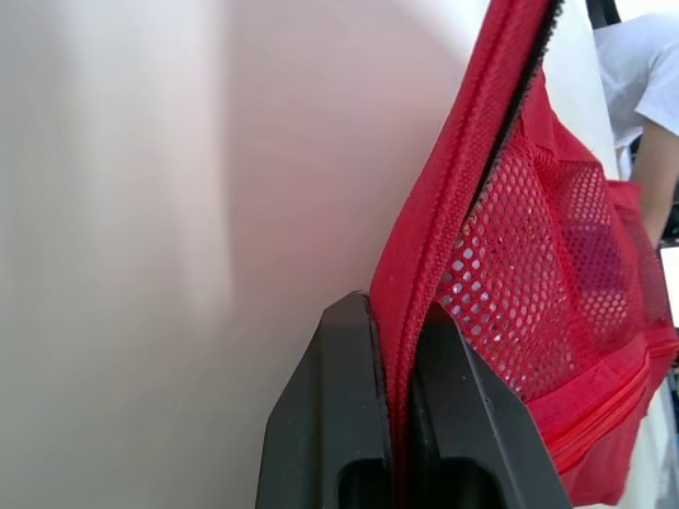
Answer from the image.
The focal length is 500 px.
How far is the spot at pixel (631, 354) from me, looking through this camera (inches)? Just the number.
7.7

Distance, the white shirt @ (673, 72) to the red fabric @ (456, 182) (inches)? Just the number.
41.5

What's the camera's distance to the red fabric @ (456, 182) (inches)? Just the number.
2.5

